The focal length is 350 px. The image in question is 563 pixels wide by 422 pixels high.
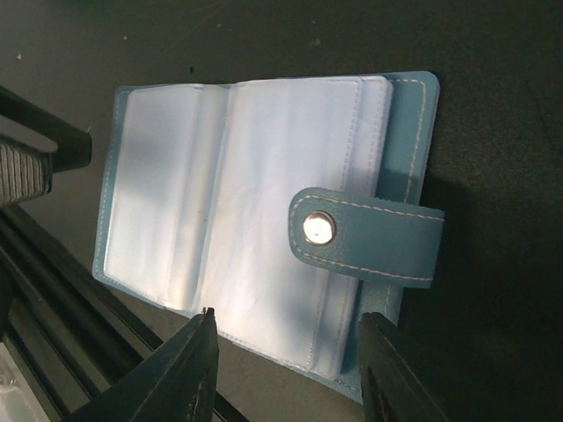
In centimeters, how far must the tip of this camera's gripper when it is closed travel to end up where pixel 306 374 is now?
3.2

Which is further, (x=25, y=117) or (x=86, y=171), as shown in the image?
(x=86, y=171)

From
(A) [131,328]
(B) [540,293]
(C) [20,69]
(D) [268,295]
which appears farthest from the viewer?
(C) [20,69]

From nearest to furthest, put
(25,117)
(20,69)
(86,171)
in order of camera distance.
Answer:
(25,117)
(86,171)
(20,69)

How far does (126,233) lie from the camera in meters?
0.168

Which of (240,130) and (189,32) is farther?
(189,32)

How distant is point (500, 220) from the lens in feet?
0.303

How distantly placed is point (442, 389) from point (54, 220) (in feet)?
0.834

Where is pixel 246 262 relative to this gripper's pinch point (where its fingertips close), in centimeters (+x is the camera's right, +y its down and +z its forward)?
(-1.4, -1.5, 3.1)

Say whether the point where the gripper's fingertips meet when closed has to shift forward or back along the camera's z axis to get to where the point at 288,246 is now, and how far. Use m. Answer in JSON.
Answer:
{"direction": "forward", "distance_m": 0.021}

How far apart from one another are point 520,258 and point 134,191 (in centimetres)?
15.6

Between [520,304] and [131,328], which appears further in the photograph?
[131,328]

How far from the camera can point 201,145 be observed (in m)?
0.143

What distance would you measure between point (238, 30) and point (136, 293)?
0.129m

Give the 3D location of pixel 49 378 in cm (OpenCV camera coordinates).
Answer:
(-14.7, 10.7, 21.9)

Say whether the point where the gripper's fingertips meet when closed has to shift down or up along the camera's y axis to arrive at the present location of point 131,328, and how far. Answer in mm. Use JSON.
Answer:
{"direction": "down", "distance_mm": 28}

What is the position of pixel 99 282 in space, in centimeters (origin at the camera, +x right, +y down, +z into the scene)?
(-10.4, 4.1, 19.9)

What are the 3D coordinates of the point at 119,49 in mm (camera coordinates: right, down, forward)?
(-95, -97, 203)

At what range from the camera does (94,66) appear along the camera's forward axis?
0.716ft

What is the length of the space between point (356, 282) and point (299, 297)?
0.020m

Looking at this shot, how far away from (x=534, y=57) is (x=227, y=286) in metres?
0.119

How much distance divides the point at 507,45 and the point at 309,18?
0.227ft

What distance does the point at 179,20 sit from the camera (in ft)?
0.571

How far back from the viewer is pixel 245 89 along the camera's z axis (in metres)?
0.133

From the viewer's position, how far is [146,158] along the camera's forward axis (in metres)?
0.163

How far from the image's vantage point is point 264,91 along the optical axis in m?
0.128

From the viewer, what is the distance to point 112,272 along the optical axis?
0.174 meters
